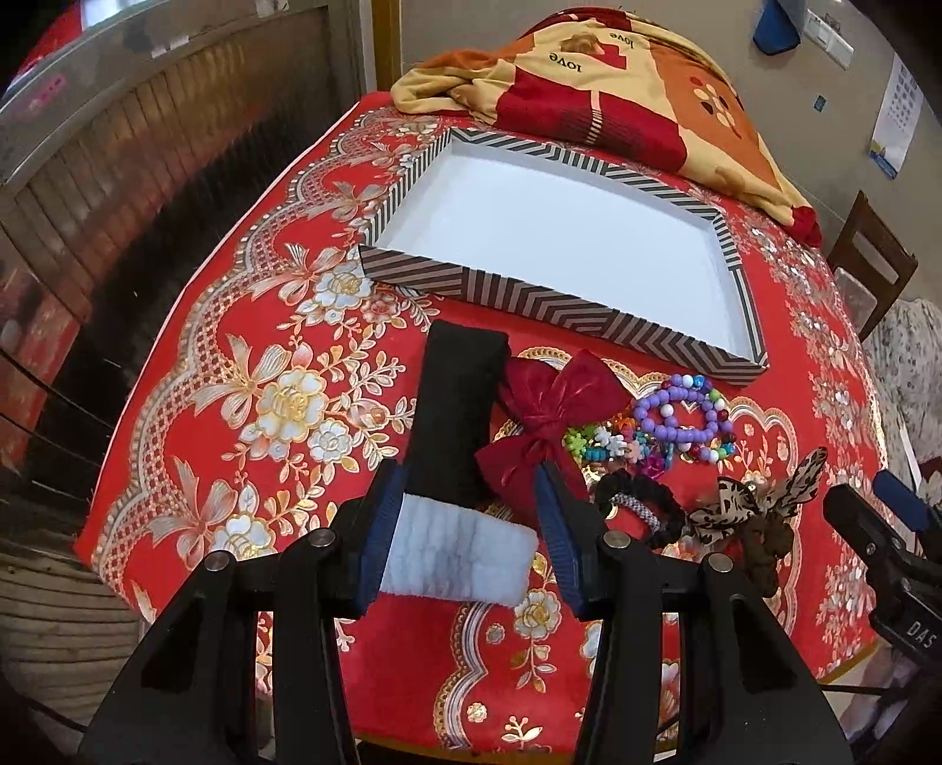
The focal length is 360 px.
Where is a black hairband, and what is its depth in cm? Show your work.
Location: (465, 406)
Edges: (415, 407), (490, 421)
Size in the image = √((490 − 415)² + (421 − 407)²) = 76 px
Actual size ≈ 4.0 cm
Distance = focal length × actual size ÷ size in the image = 360 × 4.0 ÷ 76 = 18.9 cm
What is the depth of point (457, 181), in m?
0.33
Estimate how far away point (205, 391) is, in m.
0.22
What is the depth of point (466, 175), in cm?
33.8
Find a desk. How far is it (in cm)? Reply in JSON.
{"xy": [195, 412], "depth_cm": 21.0}
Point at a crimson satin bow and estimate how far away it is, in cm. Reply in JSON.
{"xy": [548, 412], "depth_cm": 20.0}
